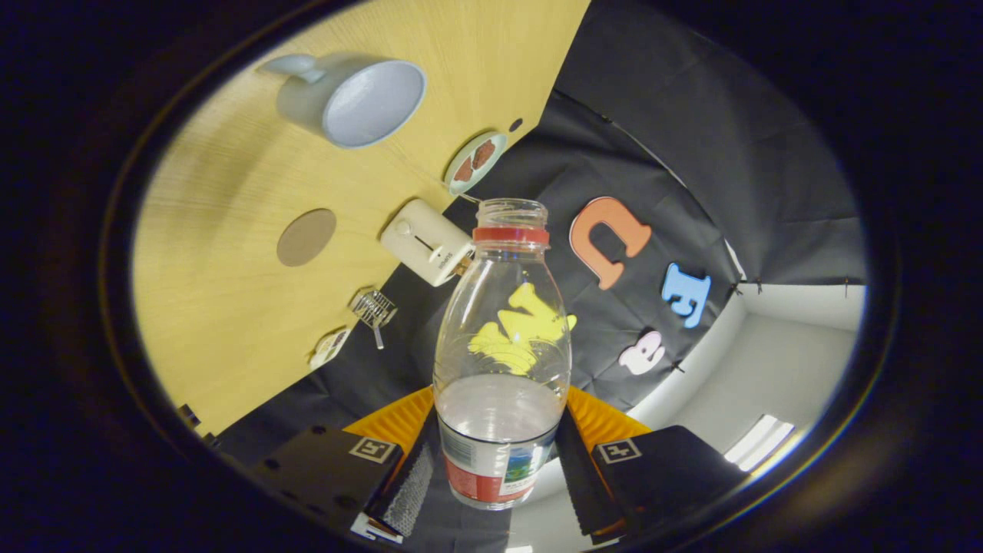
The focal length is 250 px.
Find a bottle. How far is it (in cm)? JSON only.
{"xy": [503, 340], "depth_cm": 8.8}
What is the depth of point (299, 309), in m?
0.378
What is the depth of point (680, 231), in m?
0.827
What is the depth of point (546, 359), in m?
0.090
